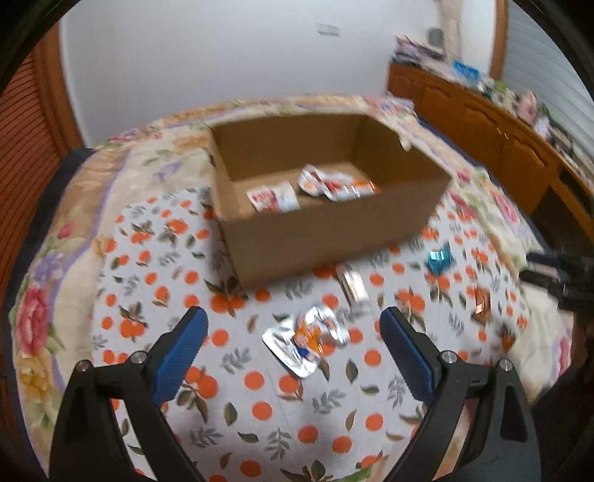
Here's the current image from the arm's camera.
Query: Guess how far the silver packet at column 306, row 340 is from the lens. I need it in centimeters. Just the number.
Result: 22.4
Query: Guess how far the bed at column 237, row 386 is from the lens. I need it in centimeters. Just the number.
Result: 20.0
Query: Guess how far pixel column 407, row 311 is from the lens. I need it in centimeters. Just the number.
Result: 26.1
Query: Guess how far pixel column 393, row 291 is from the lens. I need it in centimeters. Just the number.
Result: 27.9
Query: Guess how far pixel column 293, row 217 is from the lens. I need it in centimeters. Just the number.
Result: 20.1
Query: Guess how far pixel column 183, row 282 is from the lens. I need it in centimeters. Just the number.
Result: 27.7
